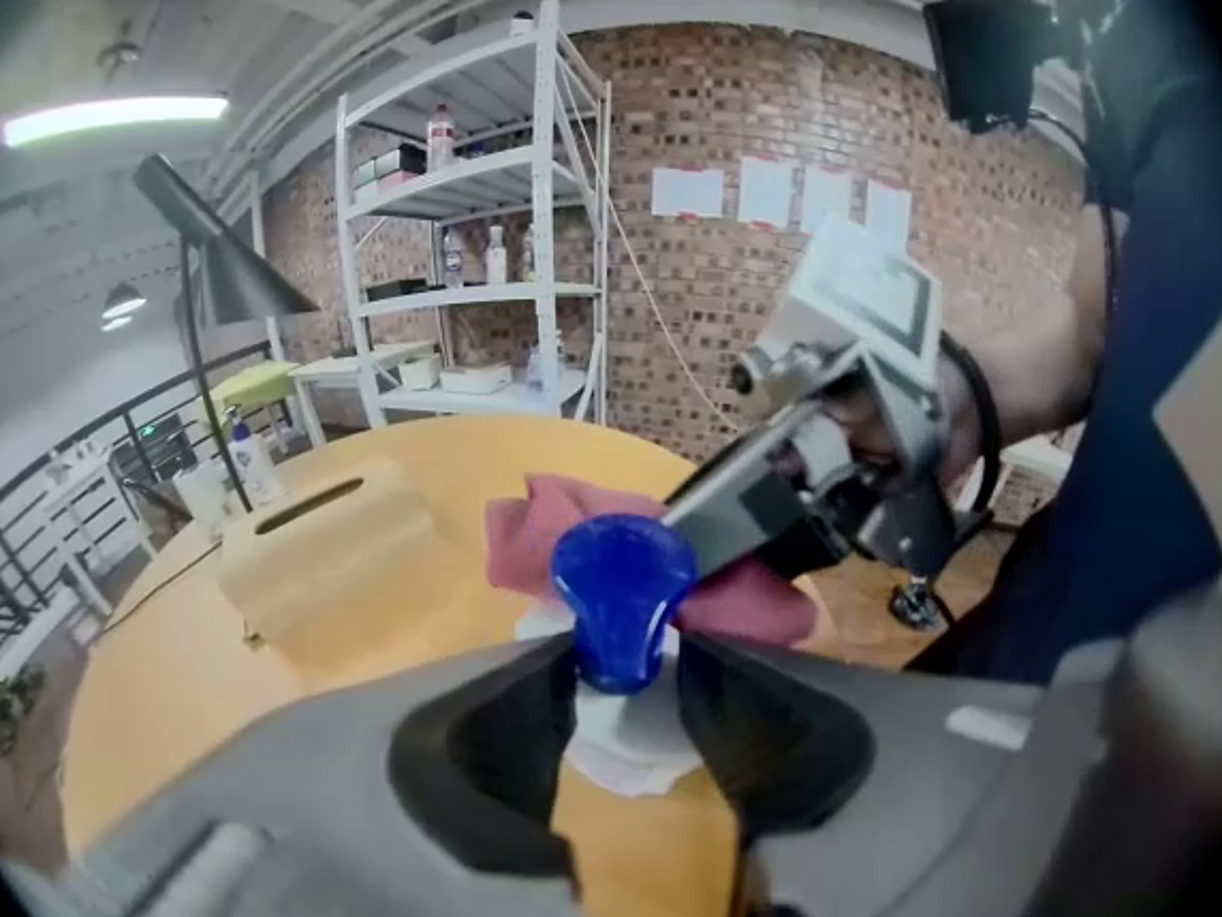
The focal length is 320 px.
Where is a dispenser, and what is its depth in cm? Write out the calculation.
Location: (620, 586)
Edges: (607, 515), (656, 674)
Apparent size = sqrt((656 - 607)^2 + (674 - 515)^2) = 166 px
True size ≈ 5.3 cm
Depth = focal length * true size / apparent size = 320 * 5.3 / 166 = 10.2 cm
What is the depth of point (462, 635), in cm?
24.6
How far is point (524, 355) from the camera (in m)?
1.587
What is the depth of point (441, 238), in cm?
134.2
